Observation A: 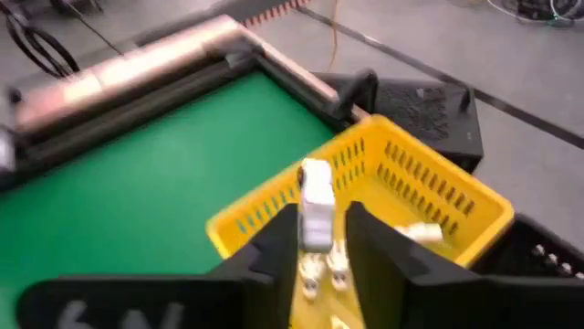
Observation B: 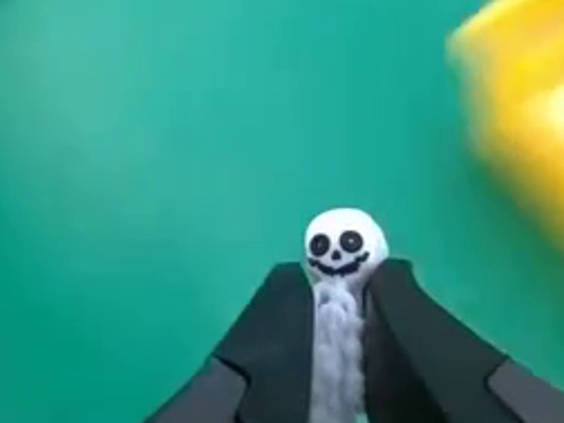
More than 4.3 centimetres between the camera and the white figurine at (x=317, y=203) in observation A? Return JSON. {"result": true}
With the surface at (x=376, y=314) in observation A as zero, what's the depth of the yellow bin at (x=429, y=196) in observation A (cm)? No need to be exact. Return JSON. {"result_cm": 14}
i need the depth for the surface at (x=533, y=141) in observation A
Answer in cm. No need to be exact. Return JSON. {"result_cm": 125}
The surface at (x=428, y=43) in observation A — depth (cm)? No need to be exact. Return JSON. {"result_cm": 180}
